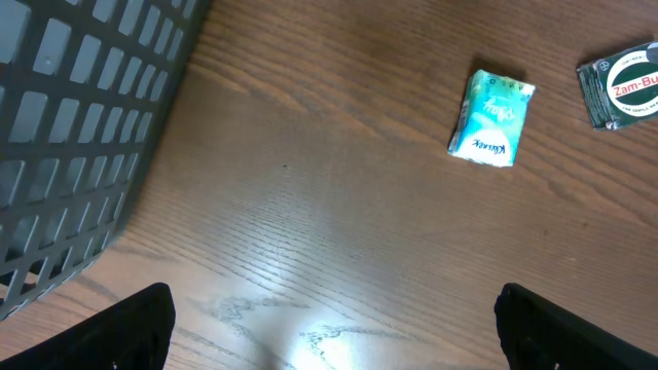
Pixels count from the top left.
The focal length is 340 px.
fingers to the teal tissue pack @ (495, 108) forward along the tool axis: 21.2 centimeters
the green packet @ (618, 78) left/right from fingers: 24.7 centimeters to the right
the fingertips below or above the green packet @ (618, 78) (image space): below
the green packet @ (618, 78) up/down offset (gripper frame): 3.0 centimeters up
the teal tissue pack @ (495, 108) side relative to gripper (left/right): right
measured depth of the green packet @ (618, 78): 28.5 centimeters
